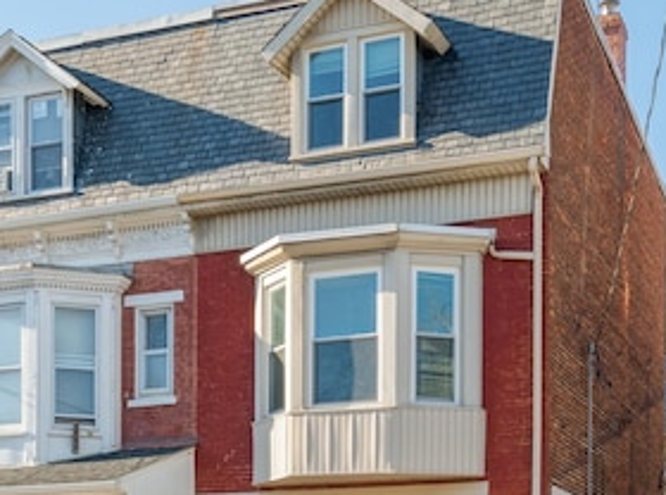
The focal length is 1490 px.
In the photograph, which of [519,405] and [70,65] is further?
[70,65]

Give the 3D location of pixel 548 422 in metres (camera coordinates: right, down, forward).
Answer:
(2.65, 2.15, 18.19)

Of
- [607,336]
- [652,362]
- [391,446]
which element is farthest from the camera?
[652,362]

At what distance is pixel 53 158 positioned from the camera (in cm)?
2221

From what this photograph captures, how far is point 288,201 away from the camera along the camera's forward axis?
1978 cm

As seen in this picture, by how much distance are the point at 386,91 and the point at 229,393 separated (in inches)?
176

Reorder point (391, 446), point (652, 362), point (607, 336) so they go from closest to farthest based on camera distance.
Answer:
1. point (391, 446)
2. point (607, 336)
3. point (652, 362)

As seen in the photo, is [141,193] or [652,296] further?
[652,296]

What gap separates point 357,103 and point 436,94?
3.44 ft

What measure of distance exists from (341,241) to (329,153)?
5.68 ft

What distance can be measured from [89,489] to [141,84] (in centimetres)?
661

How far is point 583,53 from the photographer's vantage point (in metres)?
21.2

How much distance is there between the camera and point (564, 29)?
65.8 feet

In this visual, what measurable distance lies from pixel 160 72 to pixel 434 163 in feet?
18.1

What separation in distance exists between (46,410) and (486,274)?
6.34 m

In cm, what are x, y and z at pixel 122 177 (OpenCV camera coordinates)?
(-295, -97, 2142)

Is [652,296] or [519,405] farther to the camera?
[652,296]

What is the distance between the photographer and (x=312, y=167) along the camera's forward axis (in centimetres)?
1986

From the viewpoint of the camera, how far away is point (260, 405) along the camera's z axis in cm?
1940

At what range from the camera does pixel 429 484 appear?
60.0 ft

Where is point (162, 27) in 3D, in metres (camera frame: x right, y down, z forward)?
(-2.52, -3.27, 22.87)

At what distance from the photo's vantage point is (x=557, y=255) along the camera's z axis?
61.8 feet

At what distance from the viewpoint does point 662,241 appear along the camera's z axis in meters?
27.3
